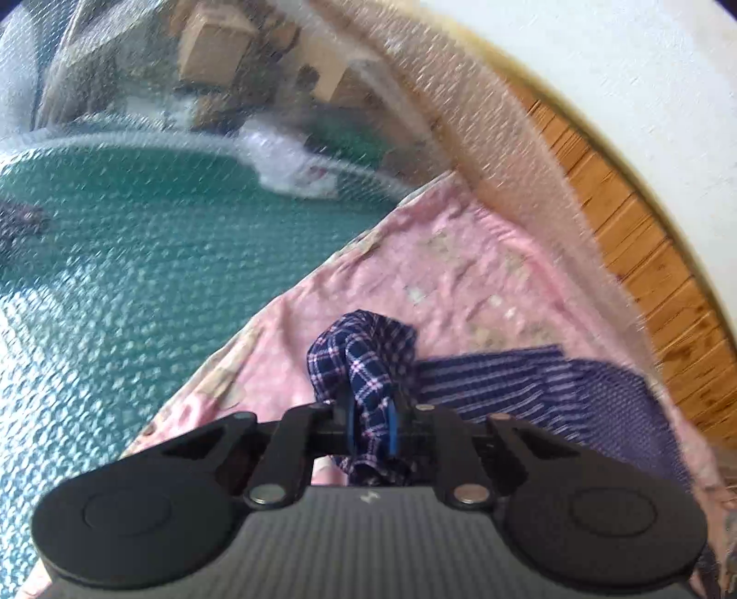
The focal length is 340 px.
Operator: What's the camera's distance to the surface at (x=478, y=251)? Reply in plain English.
Robot: It's about 40.1 centimeters away.
Operator: Can you measure the surface at (x=95, y=223) to the surface at (x=335, y=171)? Reply in plain English.
Robot: 23.4 centimeters
Operator: Depth to the surface at (x=95, y=223), please. Reply in plain English.
Robot: I'd say 18.7 centimeters.
Operator: What is the depth value of the surface at (x=190, y=281)? Reply in plain English.
Robot: Maybe 20.9 centimeters.
Operator: How much distance separates the camera from the surface at (x=534, y=507)? Reply in plain English.
Robot: About 5.2 centimeters from the camera.
Operator: What's the distance from my viewpoint to the surface at (x=470, y=455)? Reply in plain English.
Robot: That's 7.4 centimeters.
